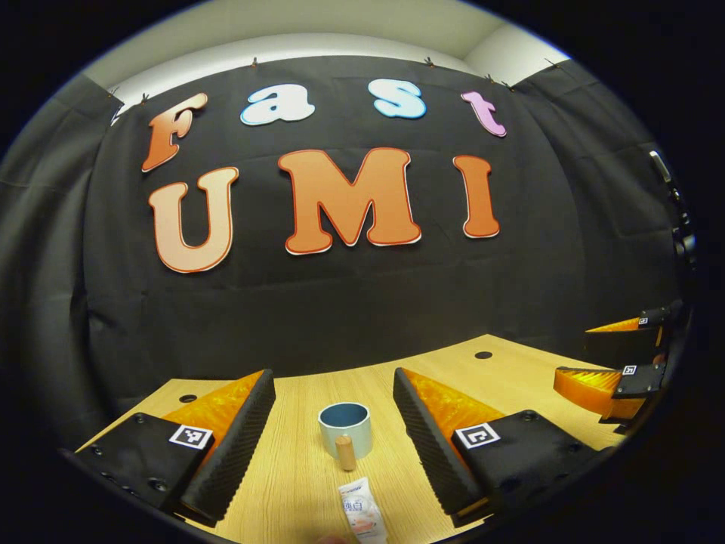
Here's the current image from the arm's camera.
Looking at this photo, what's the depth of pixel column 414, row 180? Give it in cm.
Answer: 67.3 cm
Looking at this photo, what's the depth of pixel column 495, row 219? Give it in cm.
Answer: 72.6 cm
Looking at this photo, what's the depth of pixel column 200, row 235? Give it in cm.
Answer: 56.4 cm
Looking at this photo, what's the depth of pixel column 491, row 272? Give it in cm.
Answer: 72.0 cm
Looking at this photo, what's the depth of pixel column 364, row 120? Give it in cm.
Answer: 65.3 cm
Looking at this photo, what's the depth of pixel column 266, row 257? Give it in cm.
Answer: 60.1 cm
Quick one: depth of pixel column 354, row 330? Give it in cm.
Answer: 64.4 cm
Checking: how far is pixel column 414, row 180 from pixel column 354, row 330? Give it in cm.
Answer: 53.4 cm
